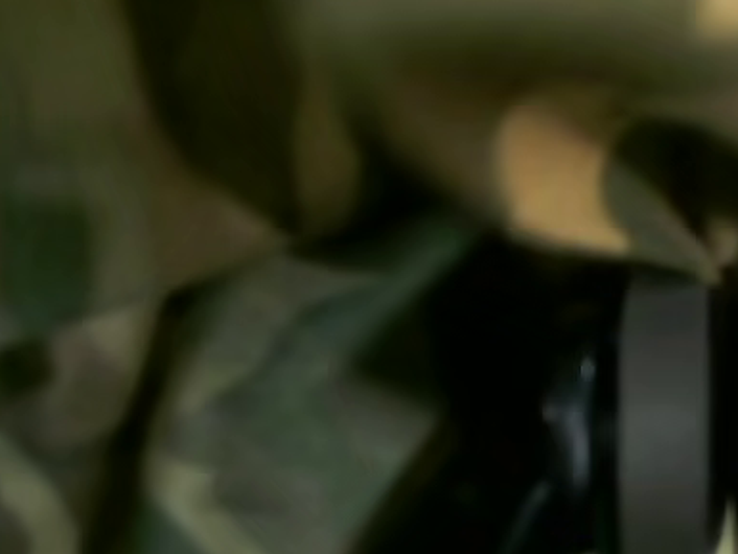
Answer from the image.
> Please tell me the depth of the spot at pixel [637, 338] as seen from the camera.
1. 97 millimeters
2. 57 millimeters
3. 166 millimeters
1. 97 millimeters
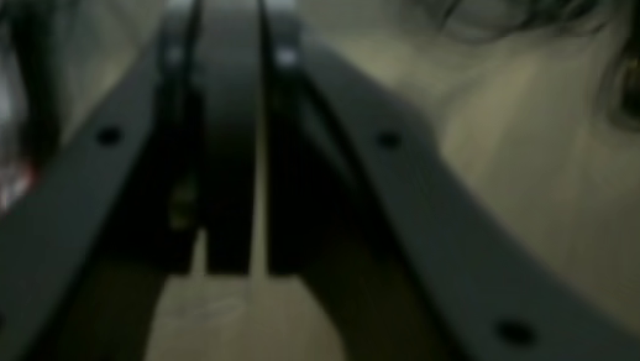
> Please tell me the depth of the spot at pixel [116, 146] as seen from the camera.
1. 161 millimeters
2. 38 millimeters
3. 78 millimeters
3. 78 millimeters
